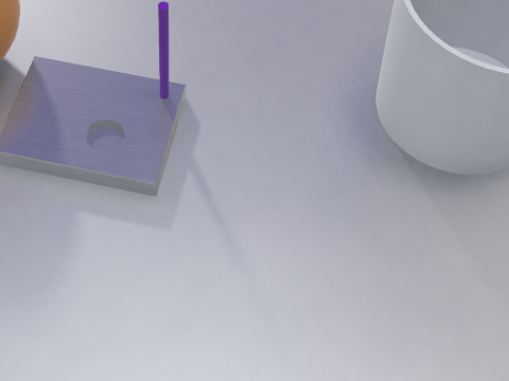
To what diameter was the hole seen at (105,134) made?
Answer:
1.7 centimeters
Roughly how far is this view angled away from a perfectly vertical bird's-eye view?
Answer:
33°
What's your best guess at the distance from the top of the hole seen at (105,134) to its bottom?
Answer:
0.3 centimeters
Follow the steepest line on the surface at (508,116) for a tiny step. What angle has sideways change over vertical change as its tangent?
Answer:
4°
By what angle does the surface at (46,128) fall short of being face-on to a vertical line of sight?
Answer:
0°
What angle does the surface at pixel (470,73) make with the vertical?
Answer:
3°
